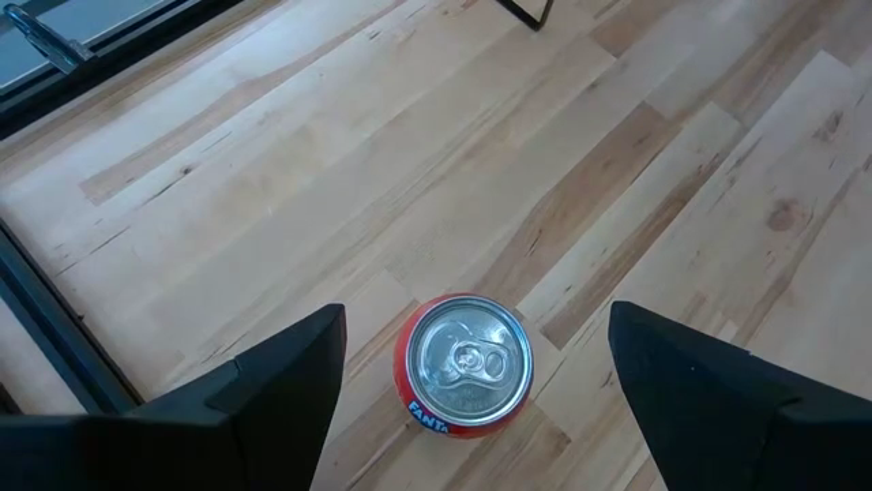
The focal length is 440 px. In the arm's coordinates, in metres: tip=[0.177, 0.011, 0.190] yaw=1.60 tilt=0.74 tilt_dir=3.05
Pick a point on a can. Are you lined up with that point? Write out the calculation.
Can: pixel (461, 349)
Spot straight below the gripper: (442, 367)
Error right in the image ≈ 0.007 m
Error up in the image ≈ 0.007 m
Image right, in the arm's axes = (cos(yaw), sin(yaw)) = (cos(1.60), sin(1.60)) = (-0.029, 1.000)
Image up, in the arm's axes = (-sin(yaw), cos(yaw)) = (-1.000, -0.029)
Move = error right × image right + error up × image up = 0.007 × (-0.029, 1.000) + 0.007 × (-1.000, -0.029) = (-0.007, 0.007) m
New position = tip + move = (0.177, 0.011) + (-0.007, 0.007) = (0.170, 0.018) m
Length of the move = √((-0.007)² + 0.007²) = 0.010 m
Lined up (within 0.02 m)? 0.010 < 0.02, so yes
